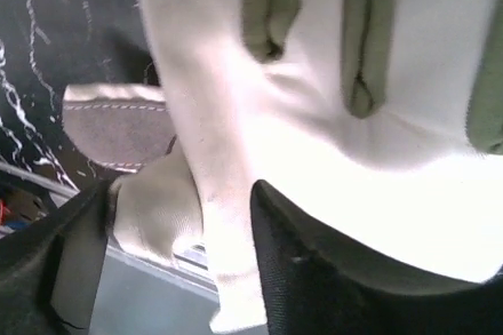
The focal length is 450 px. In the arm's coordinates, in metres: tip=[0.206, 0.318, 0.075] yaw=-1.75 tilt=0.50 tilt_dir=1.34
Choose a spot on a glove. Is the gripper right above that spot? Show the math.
Glove: at (367, 142)
Going straight down, the gripper lands at: (207, 151)
Offset right in the picture ≈ 0.049 m
Offset up in the picture ≈ 0.017 m
Picture right, in the arm's axes = (cos(yaw), sin(yaw)) = (cos(-1.75), sin(-1.75)) = (-0.178, -0.984)
Picture up, in the arm's axes = (-sin(yaw), cos(yaw)) = (0.984, -0.178)
Move = offset right × picture right + offset up × picture up = 0.049 × (-0.178, -0.984) + 0.017 × (0.984, -0.178) = (0.008, -0.051) m
Goal = tip + move = (0.206, 0.318) + (0.008, -0.051) = (0.214, 0.267) m
Distance to move = √(0.008² + (-0.051)²) = 0.052 m
Lined up (within 0.02 m)? 0.052 ≥ 0.02, so no
